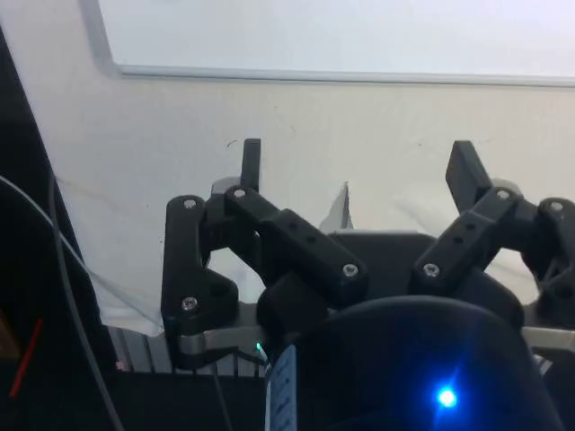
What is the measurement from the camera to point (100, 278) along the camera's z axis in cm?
85.5

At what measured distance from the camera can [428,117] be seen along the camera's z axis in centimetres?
62.3

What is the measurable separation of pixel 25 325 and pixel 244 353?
0.50 metres

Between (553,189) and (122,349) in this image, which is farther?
(122,349)

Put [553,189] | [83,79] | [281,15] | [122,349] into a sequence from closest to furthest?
[281,15] < [83,79] < [553,189] < [122,349]

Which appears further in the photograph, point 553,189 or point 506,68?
point 553,189

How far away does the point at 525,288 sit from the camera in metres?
0.84

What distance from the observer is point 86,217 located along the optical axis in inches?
29.93

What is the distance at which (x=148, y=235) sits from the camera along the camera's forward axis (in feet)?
2.57

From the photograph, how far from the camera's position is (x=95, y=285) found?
0.87 meters

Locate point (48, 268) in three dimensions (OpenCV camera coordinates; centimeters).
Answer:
(-52.9, 9.4, 120.8)

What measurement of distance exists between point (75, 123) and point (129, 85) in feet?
0.30

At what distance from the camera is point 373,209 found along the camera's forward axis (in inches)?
28.82

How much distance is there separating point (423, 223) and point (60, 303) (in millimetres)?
812

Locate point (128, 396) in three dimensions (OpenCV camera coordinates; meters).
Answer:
(-0.308, 0.328, 1.052)

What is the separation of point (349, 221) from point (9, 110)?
0.82 metres

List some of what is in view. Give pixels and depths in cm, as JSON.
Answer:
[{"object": "whiteboard", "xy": [269, 44], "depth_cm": 55.9}]

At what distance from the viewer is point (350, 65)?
574 mm
